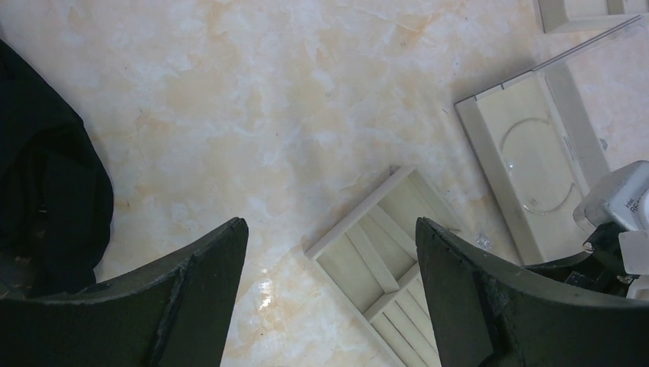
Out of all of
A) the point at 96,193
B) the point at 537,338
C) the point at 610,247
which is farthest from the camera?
the point at 96,193

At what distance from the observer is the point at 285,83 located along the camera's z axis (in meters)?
0.31

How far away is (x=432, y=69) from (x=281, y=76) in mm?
162

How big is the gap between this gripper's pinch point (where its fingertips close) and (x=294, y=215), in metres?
0.16

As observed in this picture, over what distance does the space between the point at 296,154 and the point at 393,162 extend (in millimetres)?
99

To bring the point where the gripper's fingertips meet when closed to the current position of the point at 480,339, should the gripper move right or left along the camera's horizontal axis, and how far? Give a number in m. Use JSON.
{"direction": "right", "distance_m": 0.039}

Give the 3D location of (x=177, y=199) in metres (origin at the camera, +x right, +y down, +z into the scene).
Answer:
(-0.130, 0.013, 0.280)

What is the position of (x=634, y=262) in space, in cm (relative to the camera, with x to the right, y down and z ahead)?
(14.0, 3.6, 15.1)

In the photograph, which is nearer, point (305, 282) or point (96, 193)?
point (96, 193)

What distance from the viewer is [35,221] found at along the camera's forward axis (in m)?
0.23

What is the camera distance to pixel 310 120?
314mm

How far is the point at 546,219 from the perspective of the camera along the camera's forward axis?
0.38 meters

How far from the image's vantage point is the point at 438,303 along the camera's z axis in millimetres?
115

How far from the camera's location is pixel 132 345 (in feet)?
0.21

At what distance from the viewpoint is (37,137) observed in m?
0.21

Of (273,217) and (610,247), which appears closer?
(610,247)

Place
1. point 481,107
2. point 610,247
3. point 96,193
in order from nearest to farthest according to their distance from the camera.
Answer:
point 610,247
point 96,193
point 481,107

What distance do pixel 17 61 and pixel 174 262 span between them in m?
0.26

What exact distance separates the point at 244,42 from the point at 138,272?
0.27m

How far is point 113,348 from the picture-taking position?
0.193ft

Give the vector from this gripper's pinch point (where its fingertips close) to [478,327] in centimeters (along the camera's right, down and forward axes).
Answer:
(3.9, 1.8, -6.4)

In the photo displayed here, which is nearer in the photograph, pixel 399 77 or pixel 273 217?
pixel 273 217

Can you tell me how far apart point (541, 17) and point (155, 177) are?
0.46m

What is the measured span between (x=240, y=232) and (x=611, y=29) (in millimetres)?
534

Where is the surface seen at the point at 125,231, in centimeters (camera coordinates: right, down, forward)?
(-16.7, 3.9, 26.9)

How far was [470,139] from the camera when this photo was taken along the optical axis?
35.3 centimetres

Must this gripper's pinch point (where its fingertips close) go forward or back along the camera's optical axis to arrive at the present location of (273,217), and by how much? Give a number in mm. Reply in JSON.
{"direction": "forward", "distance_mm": 151}
